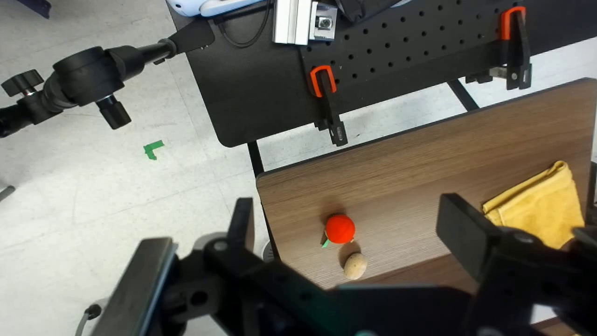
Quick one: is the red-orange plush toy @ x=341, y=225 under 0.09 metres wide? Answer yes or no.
Yes
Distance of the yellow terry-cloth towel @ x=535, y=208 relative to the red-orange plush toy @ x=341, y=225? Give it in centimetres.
Looks like 44.2 centimetres.
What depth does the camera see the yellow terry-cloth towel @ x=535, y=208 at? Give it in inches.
That's 28.8 inches.
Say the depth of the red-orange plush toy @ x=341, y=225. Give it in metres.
Somewhere near 0.626 metres.
